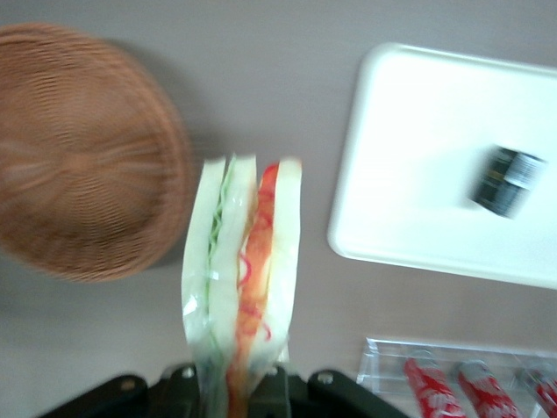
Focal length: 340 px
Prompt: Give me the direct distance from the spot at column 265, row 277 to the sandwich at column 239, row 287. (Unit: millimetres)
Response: 9

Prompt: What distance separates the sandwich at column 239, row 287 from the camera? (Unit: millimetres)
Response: 115

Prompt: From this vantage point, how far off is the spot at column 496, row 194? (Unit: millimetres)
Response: 392

